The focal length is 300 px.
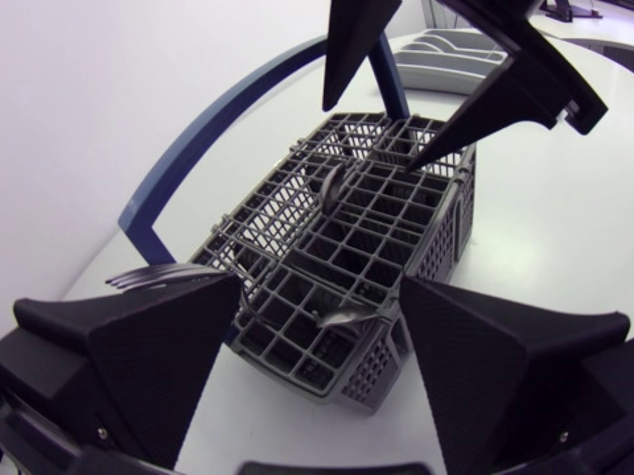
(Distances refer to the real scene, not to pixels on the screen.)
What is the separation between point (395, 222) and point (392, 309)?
0.177ft

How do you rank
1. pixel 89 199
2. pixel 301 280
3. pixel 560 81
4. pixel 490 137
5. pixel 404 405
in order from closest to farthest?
pixel 560 81 < pixel 301 280 < pixel 404 405 < pixel 490 137 < pixel 89 199

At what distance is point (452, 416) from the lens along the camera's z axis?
0.063 metres

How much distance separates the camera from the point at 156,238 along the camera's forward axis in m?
0.110

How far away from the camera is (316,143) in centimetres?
25.3

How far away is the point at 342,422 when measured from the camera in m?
0.211

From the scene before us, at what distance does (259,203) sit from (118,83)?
1.662ft

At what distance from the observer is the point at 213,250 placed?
0.710ft

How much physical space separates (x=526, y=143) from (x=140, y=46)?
723 mm

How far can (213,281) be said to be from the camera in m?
0.092

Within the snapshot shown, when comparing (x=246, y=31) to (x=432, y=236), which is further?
(x=246, y=31)

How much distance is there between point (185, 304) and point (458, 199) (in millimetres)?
173

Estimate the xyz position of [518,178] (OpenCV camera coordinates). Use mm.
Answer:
(241, -67, 296)

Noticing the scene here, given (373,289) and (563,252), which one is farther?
(563,252)

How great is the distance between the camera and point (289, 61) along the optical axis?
0.127 m

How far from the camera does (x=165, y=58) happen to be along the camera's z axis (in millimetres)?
500

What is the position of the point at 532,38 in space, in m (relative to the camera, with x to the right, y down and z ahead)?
(0.086, -0.079, 0.076)

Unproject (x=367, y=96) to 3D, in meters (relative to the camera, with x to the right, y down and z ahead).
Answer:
(0.099, -0.277, 0.539)

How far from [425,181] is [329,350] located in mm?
123

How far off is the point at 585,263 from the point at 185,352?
0.323 metres

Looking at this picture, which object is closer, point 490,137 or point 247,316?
point 247,316

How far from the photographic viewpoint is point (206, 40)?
1.780ft

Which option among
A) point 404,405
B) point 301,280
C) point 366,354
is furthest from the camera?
point 404,405
